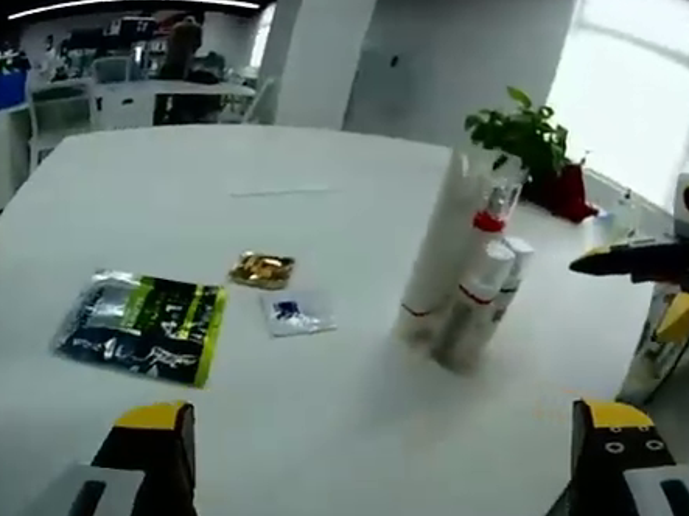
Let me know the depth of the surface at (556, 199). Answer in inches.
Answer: 36.8 inches
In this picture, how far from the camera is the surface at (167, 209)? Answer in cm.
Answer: 43.5 centimetres
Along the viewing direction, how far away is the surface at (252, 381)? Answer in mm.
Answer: 236 millimetres
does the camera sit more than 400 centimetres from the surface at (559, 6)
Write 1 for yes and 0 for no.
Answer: 0
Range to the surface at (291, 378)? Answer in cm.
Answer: 24.7 centimetres
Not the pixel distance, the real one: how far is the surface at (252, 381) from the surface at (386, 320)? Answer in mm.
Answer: 152 millimetres
